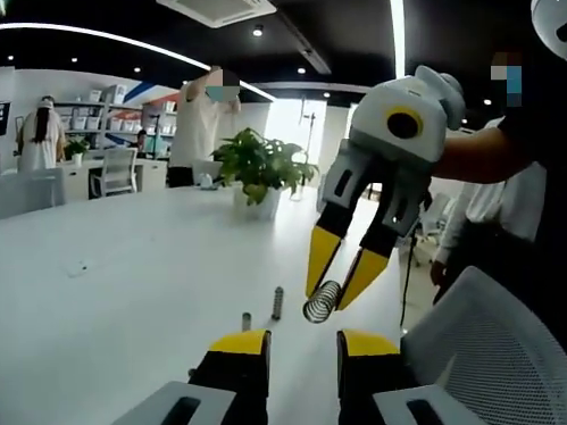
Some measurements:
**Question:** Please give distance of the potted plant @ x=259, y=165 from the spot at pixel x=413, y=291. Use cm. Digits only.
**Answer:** 191.6

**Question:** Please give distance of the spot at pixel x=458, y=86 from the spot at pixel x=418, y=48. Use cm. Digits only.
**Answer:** 372.2

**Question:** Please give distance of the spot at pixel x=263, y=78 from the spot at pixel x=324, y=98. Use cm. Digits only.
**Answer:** 152.0

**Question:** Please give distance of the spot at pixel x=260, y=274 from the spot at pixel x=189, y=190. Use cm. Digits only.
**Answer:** 98.1

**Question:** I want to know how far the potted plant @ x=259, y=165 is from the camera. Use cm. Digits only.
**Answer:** 82.0

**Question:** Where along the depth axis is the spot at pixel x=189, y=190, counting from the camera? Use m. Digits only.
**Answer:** 1.302

